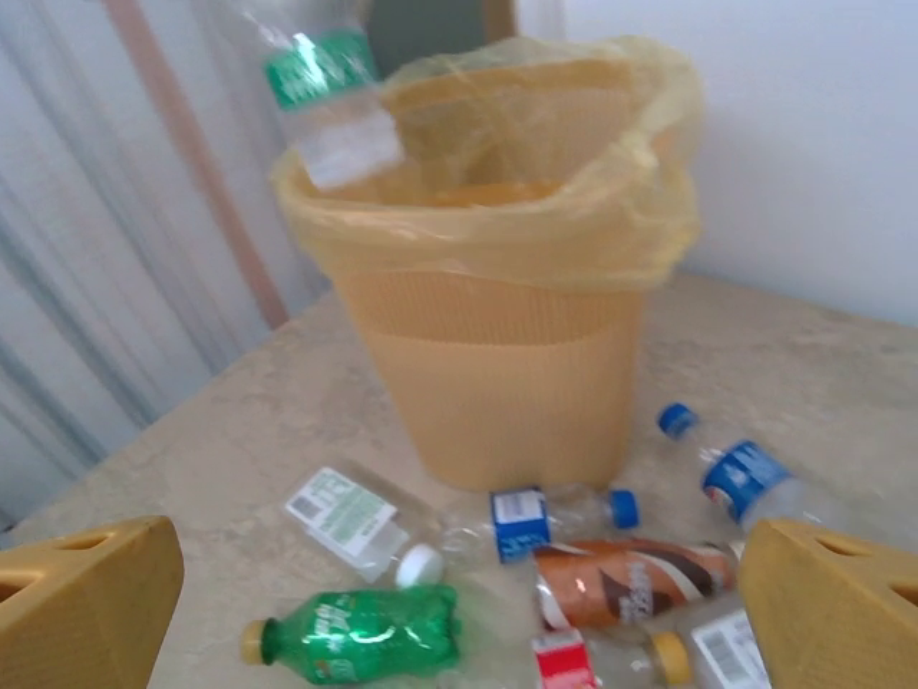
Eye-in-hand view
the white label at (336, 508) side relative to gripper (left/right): left
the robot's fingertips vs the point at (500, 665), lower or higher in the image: higher
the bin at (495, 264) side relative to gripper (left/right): right
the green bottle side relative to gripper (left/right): left
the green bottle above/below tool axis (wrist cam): down: 28.2cm
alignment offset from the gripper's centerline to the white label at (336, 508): left: 10.8cm and down: 27.7cm
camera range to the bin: 31.1cm
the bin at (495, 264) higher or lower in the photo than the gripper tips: higher
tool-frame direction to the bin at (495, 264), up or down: down
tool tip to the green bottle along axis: 18.2cm
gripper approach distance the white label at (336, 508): 30.1cm
